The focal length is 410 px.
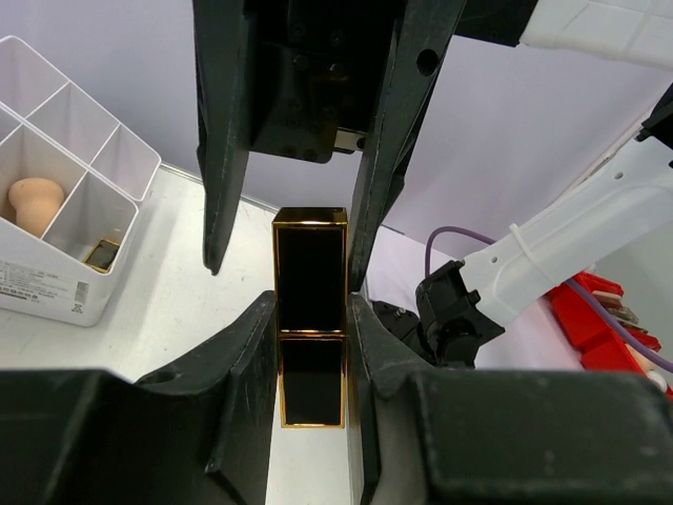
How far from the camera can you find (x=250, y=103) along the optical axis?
0.16 metres

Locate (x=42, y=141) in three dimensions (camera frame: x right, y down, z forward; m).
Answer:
(-0.232, -0.093, 0.332)

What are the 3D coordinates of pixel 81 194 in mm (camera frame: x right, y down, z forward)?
(-214, -54, 354)

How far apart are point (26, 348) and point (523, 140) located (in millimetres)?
662

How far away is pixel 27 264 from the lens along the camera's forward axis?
0.30m

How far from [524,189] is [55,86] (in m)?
0.66

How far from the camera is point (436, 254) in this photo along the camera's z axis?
0.75 meters

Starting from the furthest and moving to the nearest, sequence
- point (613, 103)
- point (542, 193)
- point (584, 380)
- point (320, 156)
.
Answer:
point (542, 193) > point (613, 103) > point (320, 156) > point (584, 380)

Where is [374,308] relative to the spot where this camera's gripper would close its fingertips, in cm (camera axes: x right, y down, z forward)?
(6.7, 5.3, 40.4)

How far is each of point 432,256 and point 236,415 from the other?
0.70 m

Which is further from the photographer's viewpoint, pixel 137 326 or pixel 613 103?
pixel 613 103

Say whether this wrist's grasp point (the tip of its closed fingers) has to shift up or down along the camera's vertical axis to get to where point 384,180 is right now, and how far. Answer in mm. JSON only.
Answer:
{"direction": "up", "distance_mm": 42}

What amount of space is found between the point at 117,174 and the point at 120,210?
77mm

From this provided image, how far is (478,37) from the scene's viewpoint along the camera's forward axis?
222mm

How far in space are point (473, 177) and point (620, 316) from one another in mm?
398

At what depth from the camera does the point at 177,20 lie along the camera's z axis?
0.50 meters

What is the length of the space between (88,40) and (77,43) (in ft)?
0.05

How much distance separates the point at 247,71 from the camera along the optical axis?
14.2cm

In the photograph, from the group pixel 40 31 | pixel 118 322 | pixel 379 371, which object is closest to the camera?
pixel 379 371

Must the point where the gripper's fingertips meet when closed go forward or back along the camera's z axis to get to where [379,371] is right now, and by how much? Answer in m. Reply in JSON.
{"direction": "back", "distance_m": 0.071}

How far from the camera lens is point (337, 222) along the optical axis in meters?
0.12

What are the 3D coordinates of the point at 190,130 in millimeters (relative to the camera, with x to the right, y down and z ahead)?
(-197, -179, 588)

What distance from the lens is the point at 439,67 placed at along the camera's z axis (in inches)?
5.44

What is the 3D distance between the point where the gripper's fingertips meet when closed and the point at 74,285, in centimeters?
25.3

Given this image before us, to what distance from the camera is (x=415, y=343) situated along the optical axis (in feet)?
1.49

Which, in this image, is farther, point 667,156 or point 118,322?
point 118,322

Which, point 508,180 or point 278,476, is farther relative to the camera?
point 508,180
